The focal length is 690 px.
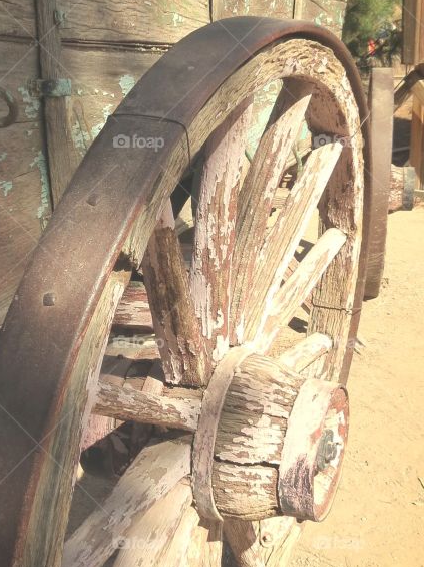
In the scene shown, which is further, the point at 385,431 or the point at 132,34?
the point at 385,431

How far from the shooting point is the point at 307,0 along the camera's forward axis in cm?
352

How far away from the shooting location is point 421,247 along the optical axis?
16.6ft

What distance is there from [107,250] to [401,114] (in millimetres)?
9064

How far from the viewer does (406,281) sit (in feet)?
14.4

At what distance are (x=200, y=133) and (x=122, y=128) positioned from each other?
14 cm

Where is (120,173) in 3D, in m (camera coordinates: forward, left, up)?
(1.01, 0.14, 0.16)

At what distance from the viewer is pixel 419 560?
219 centimetres

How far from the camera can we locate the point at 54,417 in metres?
0.85

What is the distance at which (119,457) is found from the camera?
6.87 ft

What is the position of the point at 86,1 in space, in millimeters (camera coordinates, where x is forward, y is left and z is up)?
(1590, 295, 659)

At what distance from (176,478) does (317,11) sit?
3.15 metres

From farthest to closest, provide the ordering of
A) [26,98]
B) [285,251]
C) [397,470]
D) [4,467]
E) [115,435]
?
[397,470] > [115,435] > [285,251] > [26,98] > [4,467]

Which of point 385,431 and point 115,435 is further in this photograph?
point 385,431

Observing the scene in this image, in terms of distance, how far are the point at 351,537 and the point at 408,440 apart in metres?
0.63

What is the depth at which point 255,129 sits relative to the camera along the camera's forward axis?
9.09 feet

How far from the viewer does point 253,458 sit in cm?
131

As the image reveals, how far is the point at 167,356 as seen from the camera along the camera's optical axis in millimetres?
1324

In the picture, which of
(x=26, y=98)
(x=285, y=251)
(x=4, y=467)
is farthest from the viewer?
(x=285, y=251)

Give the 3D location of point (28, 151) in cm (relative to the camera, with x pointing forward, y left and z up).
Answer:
(139, 38, 27)

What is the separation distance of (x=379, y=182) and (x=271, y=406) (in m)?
1.71

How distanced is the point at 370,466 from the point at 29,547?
6.52 ft

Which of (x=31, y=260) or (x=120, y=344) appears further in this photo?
(x=120, y=344)
